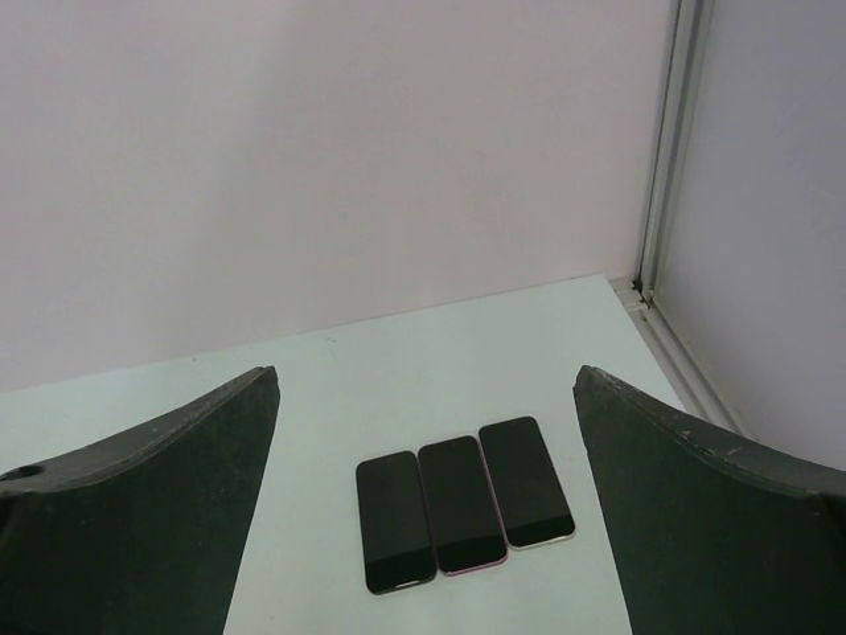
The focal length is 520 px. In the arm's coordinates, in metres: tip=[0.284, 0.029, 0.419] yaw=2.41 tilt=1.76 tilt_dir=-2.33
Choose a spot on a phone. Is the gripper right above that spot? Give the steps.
Phone: at (468, 539)
Spot straight below the gripper: below the image
Offset right in the image ≈ -0.035 m
Offset up in the image ≈ 0.148 m
Image right, in the arm's axes = (cos(yaw), sin(yaw)) = (cos(2.41), sin(2.41)) = (-0.744, 0.668)
Image up, in the arm's axes = (-sin(yaw), cos(yaw)) = (-0.668, -0.744)
Move = offset right × image right + offset up × image up = -0.035 × (-0.744, 0.668) + 0.148 × (-0.668, -0.744) = (-0.073, -0.133) m
Target = tip + move = (0.284, 0.029) + (-0.073, -0.133) = (0.211, -0.104) m
Length of the move = √((-0.073)² + (-0.133)²) = 0.152 m
Lined up (within 0.02 m)? 0.152 ≥ 0.02, so no
